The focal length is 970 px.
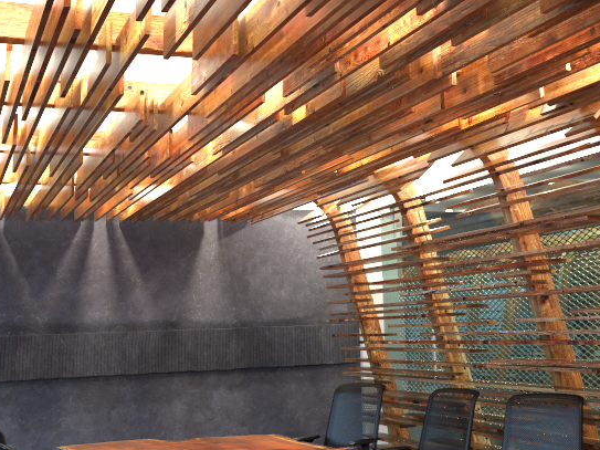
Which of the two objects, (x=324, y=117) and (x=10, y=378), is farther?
(x=10, y=378)

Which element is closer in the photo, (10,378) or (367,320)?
(367,320)

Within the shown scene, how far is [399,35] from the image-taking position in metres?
4.10

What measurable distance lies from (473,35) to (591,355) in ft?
15.1

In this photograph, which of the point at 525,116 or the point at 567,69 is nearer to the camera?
the point at 567,69

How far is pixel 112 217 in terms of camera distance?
416 inches

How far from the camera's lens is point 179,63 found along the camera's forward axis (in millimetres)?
6869

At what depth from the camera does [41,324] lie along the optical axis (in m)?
10.7

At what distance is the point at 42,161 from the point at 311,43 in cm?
379

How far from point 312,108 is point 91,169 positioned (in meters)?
2.61

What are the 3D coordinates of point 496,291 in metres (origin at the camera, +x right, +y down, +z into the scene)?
(1.89, 0.63, 9.37)

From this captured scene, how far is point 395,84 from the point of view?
16.2ft

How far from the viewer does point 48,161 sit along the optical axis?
7075 mm

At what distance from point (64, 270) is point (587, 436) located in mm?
6013

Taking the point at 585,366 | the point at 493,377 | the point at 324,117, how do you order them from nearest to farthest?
the point at 324,117 → the point at 585,366 → the point at 493,377

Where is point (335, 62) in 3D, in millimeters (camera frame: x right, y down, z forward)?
(163, -755, 4473)

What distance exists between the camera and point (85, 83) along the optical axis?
5.16 meters

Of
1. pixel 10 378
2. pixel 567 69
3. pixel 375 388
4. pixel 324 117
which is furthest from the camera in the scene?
pixel 10 378

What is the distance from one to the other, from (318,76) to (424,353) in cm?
648

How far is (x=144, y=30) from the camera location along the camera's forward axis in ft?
13.2

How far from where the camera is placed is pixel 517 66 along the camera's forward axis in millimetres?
4728

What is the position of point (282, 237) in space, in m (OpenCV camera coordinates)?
(-0.20, 0.13, 11.65)

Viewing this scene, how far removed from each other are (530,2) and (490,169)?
349cm
